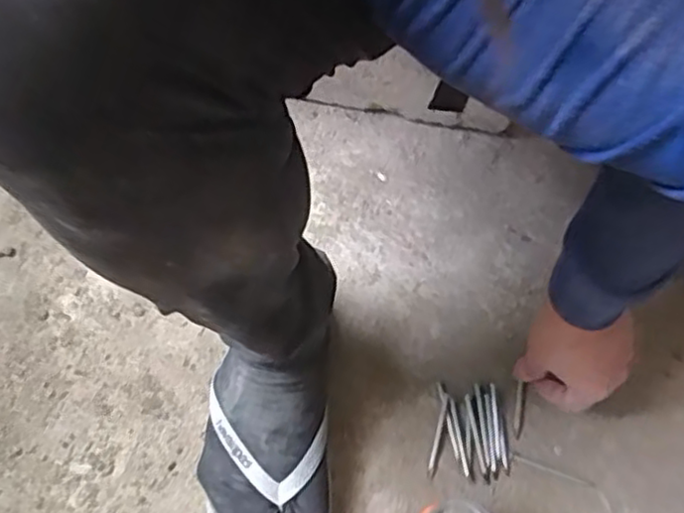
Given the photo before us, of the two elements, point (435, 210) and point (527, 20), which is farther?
point (435, 210)

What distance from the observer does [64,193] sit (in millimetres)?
225

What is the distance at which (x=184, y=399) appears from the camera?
0.618m

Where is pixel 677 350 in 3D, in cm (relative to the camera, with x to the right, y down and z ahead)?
(31.7, 9.0, 64.7)

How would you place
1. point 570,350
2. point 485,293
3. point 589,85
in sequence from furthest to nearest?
point 485,293
point 570,350
point 589,85

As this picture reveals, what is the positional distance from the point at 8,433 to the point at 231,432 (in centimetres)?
20.8

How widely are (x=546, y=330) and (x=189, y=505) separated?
1.092ft

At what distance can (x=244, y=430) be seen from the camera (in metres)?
0.551

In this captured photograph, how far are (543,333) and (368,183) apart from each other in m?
0.255

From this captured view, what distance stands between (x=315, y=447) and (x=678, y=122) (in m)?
0.398

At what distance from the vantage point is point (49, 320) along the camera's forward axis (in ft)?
2.116

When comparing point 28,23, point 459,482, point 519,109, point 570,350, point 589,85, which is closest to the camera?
point 28,23

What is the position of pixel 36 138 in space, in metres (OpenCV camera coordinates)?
(-0.088, -0.034, 0.199)

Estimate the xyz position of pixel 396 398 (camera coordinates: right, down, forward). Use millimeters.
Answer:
(50, 130, 625)

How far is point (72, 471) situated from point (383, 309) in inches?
12.35

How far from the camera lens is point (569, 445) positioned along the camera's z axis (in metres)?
0.607

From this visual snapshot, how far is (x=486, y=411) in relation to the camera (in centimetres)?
61.8

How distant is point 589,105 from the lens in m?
0.249

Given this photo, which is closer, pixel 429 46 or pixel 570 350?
pixel 429 46

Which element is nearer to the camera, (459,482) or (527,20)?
(527,20)

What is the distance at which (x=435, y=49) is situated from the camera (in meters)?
0.268

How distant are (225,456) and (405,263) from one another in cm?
25.5

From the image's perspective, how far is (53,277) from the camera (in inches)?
26.10
